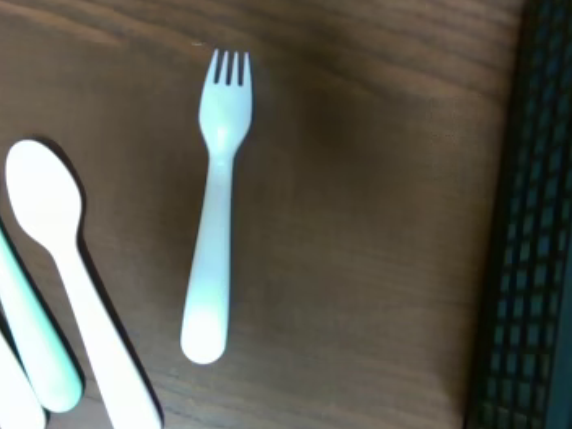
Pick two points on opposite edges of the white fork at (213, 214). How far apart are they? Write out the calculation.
Real span ≈ 15.8 cm
Endpoints: (198, 363), (231, 57)
Span in the image = √((231 − 198)² + (363 − 57)²) = 308 px
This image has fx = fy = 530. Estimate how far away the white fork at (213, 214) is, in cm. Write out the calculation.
Depth = focal length × real span ÷ span in the image = 530 × 15.8 ÷ 308 = 27.2 cm
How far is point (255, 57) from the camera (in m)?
0.275
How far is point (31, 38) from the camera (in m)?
0.276
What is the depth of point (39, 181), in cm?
26.0
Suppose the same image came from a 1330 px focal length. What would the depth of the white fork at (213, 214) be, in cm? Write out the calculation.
Depth = focal length × real span ÷ span in the image = 1330 × 15.8 ÷ 308 = 68.2 cm
